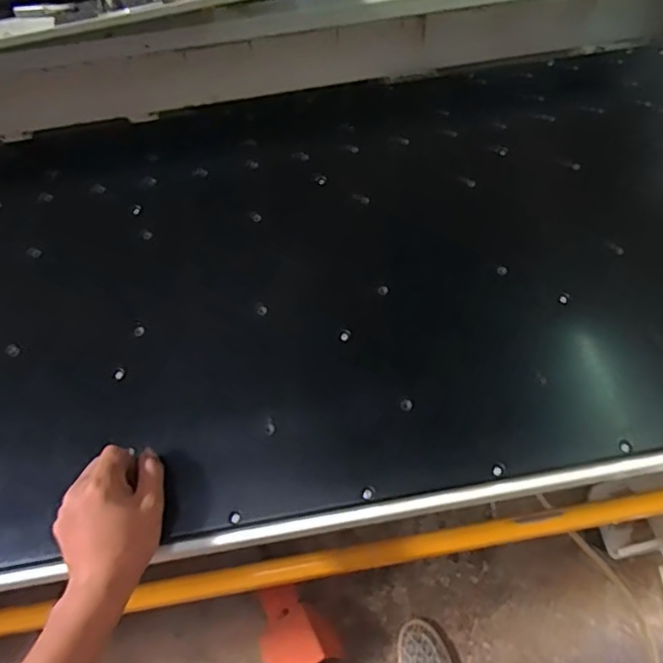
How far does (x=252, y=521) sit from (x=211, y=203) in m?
0.404

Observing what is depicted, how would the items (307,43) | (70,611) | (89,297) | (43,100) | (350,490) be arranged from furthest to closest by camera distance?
(43,100) > (307,43) > (89,297) > (350,490) > (70,611)

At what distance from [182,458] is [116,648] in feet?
3.415

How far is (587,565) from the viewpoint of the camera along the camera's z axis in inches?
53.85

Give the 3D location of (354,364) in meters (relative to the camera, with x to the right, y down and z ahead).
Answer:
(0.026, 0.032, 0.653)

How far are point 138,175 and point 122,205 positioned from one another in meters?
0.070

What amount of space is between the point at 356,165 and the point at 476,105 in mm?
203

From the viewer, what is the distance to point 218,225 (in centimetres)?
76.9

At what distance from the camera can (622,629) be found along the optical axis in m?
1.329

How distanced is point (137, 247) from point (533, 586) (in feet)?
3.782

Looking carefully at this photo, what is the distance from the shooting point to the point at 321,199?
2.510 feet

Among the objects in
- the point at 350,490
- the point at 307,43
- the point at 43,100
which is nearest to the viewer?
the point at 350,490

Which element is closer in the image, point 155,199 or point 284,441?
point 284,441

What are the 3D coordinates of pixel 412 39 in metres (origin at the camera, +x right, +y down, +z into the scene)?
(0.159, -0.576, 1.087)

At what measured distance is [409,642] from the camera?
4.504 feet

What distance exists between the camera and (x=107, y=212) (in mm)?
788

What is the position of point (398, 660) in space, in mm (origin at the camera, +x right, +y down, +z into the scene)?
(151, 701, 1377)

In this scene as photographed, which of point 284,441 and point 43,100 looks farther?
point 43,100

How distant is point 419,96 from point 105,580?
2.277ft

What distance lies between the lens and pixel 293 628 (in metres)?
1.364

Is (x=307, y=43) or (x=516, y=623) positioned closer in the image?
(x=307, y=43)

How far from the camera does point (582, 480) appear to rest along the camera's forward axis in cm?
55.8

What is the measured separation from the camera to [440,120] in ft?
2.624
